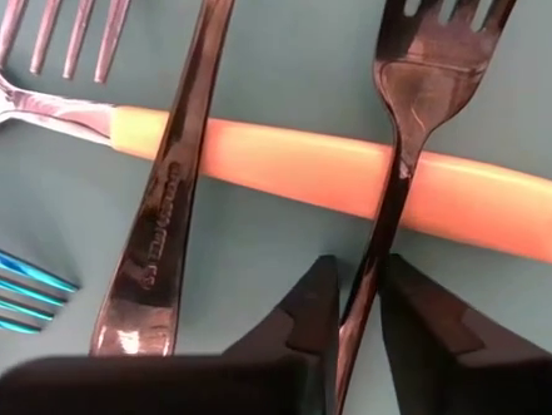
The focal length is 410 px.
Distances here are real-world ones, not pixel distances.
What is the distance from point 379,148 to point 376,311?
45 millimetres

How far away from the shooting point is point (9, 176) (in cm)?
10.8

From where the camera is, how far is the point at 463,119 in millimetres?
93

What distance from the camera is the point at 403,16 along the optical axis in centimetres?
7.8

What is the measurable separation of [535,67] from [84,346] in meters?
0.138

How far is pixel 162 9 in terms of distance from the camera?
0.094 meters

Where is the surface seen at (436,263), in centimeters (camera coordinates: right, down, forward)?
(4.2, 1.5, 10.2)

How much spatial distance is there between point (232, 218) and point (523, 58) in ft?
0.261

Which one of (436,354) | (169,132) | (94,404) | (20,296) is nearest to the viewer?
(94,404)

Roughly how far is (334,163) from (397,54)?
0.026 metres

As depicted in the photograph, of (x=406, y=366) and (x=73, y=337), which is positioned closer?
(x=406, y=366)

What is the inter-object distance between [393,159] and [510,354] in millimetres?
45

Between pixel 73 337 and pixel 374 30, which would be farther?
pixel 73 337

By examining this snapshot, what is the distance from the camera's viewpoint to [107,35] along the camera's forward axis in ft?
0.315

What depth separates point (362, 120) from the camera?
0.095m

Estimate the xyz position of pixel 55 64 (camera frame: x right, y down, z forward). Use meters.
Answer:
(-0.051, -0.033, 0.100)

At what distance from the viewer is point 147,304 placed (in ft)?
0.315

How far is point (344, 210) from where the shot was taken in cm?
9.3

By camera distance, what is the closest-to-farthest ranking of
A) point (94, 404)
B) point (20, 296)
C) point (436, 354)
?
point (94, 404) → point (436, 354) → point (20, 296)

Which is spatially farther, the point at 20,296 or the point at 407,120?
the point at 20,296

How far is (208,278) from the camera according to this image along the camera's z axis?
0.110 meters

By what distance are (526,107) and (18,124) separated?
0.123 metres

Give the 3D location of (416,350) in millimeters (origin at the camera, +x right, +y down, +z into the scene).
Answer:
(27, 27, 74)
